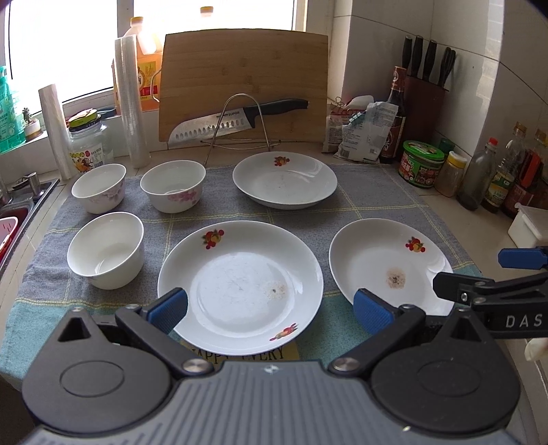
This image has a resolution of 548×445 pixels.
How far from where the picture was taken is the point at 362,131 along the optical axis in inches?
20.13

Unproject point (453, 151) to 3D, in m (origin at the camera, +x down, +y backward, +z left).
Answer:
(-0.194, -0.485, -0.443)

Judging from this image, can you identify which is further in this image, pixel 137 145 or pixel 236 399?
pixel 137 145

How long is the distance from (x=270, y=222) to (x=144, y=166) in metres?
0.330

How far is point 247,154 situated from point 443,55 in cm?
53.7

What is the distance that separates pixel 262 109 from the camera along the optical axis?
453 mm

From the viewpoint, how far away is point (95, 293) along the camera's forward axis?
0.853 ft

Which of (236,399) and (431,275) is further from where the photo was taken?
(431,275)

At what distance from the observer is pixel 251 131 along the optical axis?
48.4cm

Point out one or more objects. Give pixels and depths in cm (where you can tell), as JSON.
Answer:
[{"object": "bamboo cutting board", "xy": [243, 86], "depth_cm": 44.9}, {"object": "knife", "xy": [235, 117], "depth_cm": 46.2}, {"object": "grey checked cloth", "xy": [376, 202], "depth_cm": 43.6}, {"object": "sink", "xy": [13, 212]}]

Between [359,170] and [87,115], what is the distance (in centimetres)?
59.5

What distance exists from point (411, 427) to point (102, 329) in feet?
0.338

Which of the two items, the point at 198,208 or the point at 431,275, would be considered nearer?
the point at 431,275

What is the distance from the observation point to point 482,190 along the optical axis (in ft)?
1.357

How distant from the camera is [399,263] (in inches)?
12.62

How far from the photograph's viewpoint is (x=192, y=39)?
39.8 cm

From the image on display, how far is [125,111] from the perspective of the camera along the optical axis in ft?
1.353

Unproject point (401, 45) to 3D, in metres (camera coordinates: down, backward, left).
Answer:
(-0.469, -0.455, -0.329)
